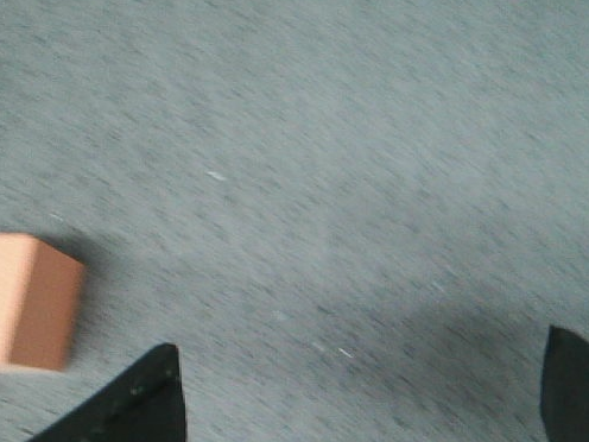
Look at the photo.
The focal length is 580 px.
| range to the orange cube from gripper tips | 0.214 m |
